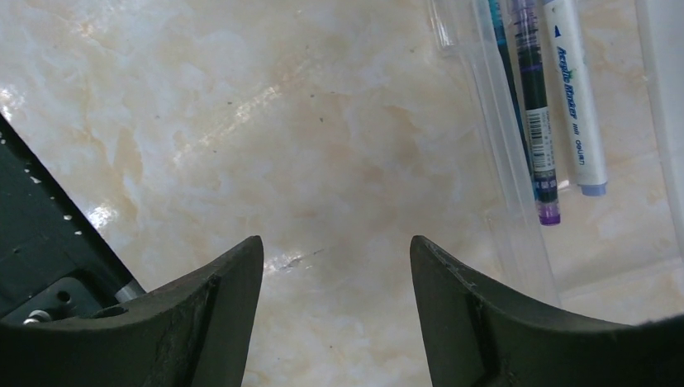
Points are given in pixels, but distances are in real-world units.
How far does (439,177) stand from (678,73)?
127mm

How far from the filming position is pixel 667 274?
19.5 cm

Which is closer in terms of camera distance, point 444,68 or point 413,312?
point 444,68

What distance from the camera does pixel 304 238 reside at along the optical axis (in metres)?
0.198

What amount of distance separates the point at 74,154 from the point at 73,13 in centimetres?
7.1

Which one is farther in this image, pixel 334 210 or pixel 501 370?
pixel 334 210

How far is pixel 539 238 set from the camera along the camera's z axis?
19.3 centimetres

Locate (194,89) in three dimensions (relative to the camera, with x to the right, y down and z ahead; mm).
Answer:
(-76, -54, 184)

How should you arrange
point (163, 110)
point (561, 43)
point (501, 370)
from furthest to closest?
point (163, 110) → point (561, 43) → point (501, 370)

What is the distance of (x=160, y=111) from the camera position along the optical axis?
0.613 feet

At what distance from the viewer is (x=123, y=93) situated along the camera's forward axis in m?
0.186

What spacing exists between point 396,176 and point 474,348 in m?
0.119

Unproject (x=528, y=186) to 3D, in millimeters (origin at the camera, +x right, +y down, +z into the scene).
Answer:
(99, -4, 188)

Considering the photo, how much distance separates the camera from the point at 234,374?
0.359 ft

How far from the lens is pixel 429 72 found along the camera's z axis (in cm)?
17.8

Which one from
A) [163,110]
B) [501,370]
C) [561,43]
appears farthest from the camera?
[163,110]

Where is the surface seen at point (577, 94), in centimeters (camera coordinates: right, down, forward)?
(10.9, -4.6, 16.3)

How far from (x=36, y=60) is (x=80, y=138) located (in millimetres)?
43

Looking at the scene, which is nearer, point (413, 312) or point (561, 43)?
point (561, 43)

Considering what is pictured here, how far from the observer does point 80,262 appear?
20.4cm

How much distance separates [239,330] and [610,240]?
0.647 feet

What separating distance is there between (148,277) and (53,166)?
0.079 metres

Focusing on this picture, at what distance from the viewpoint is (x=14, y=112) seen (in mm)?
190
